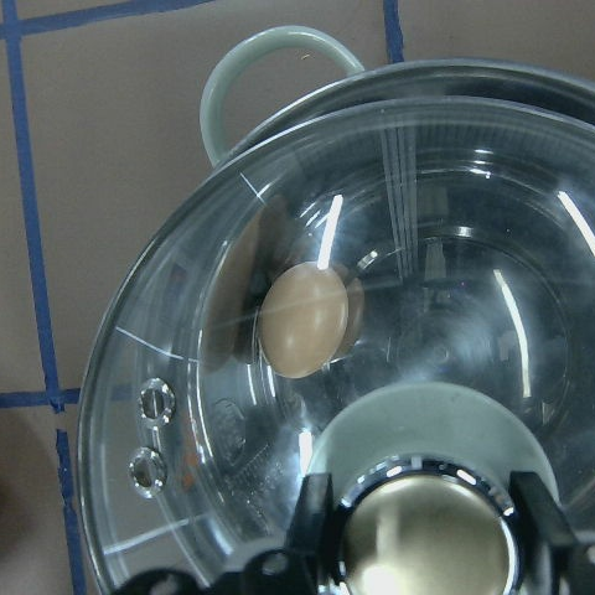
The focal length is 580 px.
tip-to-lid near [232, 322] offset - 0.075 meters to the left, 0.036 meters up and 0.095 meters forward
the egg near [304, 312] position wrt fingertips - 0.046 meters to the left, 0.038 meters up and 0.115 meters forward
